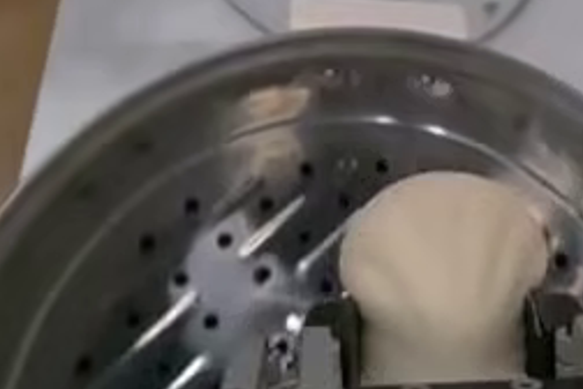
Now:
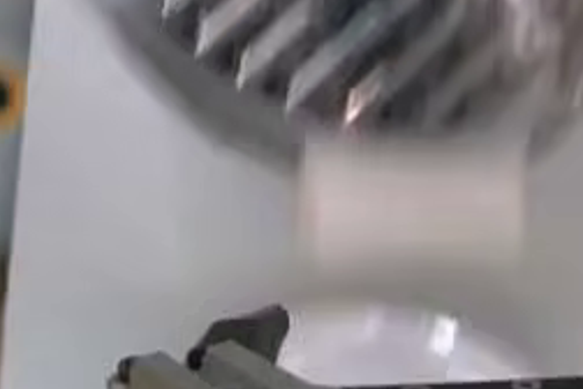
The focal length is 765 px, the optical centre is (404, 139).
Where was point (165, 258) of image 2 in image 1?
out of view
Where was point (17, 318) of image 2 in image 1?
out of view
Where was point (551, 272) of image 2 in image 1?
out of view
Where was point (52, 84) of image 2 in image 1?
out of view
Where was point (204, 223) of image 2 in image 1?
out of view
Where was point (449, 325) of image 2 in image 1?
out of view
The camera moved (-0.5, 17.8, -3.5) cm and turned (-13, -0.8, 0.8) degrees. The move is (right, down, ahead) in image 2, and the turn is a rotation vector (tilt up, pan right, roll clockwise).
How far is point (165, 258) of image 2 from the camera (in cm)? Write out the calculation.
Same point in image 1: out of view, so can't triangulate
Depth ≈ 45.8 cm
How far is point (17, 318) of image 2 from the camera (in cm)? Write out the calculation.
Same point in image 1: out of view, so can't triangulate
Depth ≈ 43.7 cm
